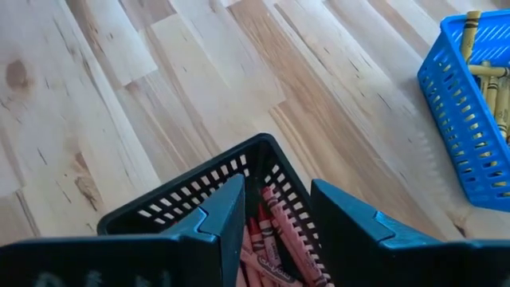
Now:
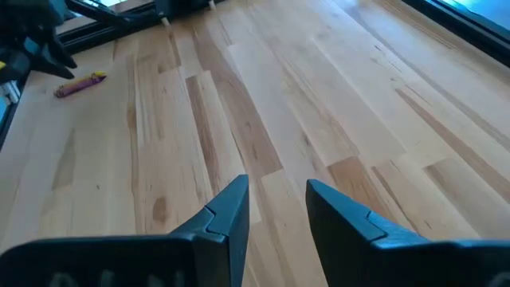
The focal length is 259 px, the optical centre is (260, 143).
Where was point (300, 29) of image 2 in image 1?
out of view
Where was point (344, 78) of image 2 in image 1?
out of view
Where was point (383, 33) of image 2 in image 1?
out of view
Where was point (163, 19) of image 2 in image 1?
out of view
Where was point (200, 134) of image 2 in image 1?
out of view
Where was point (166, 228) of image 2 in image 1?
[32, 94]
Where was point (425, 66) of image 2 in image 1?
out of view
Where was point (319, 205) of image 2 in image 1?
on the gripper
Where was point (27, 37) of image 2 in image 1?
out of view
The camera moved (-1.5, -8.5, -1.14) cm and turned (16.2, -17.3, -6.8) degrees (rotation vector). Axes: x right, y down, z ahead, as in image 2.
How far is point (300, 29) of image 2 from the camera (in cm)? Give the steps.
Match in image 1: out of view, so can't triangulate
Depth ≈ 46.4 cm
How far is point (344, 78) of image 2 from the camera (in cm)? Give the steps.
Match in image 1: out of view, so can't triangulate
Depth ≈ 37.2 cm
